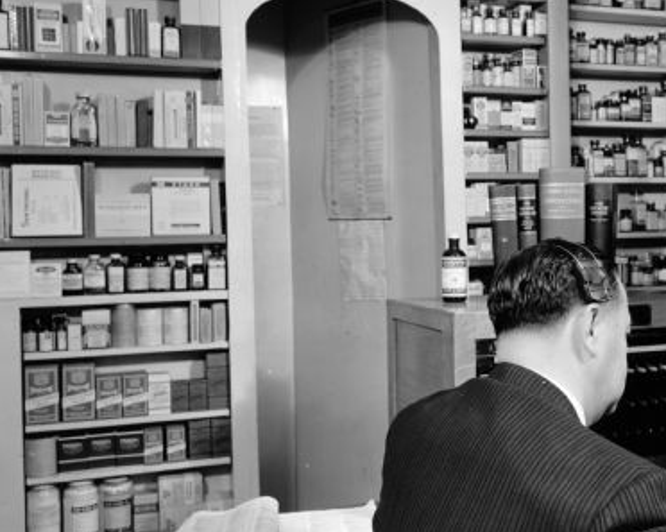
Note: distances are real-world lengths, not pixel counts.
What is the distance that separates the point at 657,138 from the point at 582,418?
13.4ft

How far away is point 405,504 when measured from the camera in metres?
1.19

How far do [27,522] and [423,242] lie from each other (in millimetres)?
2164

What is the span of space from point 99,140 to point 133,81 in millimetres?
419

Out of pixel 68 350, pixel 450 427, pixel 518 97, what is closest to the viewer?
pixel 450 427

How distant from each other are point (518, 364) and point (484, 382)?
0.10 m

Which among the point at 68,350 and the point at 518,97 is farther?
the point at 518,97

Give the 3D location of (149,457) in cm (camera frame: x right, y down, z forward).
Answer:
(-80, 84, 385)

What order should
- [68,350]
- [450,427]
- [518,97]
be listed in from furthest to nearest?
[518,97] > [68,350] > [450,427]

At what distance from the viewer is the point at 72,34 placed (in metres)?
3.82

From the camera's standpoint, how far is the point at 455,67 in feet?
13.8

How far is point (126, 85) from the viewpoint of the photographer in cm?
408

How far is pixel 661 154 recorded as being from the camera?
16.0 feet

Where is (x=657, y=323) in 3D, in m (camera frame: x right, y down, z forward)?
(0.85, 0.15, 2.21)

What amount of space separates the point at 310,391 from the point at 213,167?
1436mm

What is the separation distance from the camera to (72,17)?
3962 mm

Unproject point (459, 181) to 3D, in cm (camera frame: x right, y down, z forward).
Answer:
(61, -41, 417)

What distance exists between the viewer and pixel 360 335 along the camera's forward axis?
454 cm

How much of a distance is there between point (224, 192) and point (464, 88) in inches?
51.6

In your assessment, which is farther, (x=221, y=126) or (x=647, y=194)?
(x=647, y=194)

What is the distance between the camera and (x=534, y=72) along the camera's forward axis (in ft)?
14.5

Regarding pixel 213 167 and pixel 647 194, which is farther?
pixel 647 194

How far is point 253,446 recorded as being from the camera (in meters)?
3.93
